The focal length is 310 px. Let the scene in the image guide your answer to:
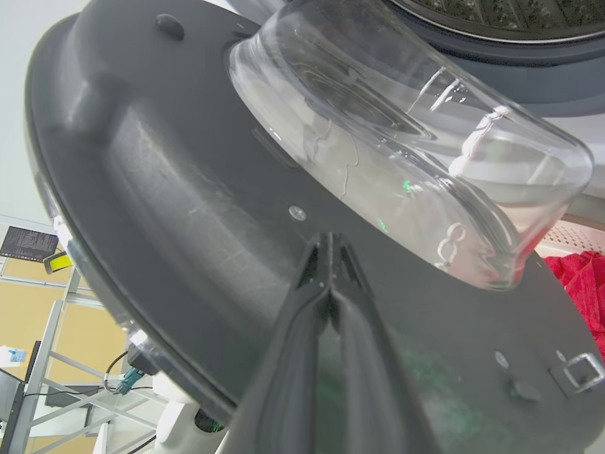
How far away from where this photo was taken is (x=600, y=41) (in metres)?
0.254

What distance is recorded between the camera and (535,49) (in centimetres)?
32.6

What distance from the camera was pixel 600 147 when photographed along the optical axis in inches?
12.50

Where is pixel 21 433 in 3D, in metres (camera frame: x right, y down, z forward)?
(-0.683, 0.503, 0.770)

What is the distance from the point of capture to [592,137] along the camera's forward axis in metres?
0.311

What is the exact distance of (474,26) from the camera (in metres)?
0.387

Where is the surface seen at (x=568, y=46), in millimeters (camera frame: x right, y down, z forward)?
(270, -184, 291)

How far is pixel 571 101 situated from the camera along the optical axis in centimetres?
27.5

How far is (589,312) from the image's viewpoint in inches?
16.35

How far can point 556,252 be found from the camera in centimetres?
51.3

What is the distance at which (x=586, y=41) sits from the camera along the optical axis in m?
0.273
